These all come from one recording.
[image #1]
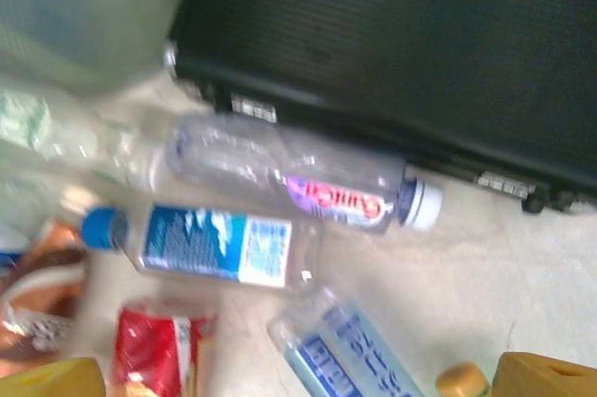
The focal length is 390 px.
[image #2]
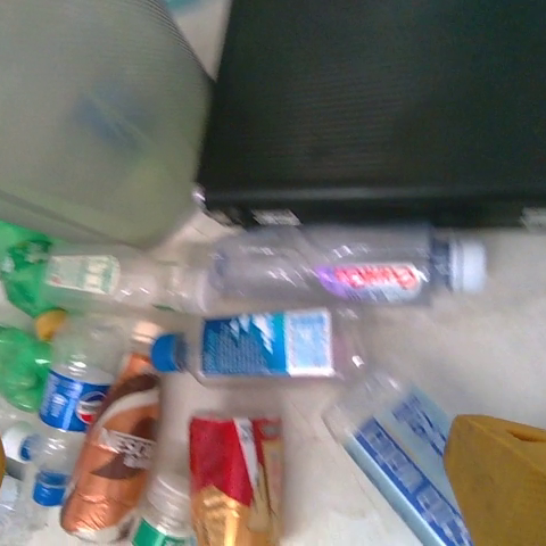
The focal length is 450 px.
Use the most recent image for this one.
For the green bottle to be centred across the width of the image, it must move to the right.
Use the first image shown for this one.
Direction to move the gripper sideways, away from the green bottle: left.
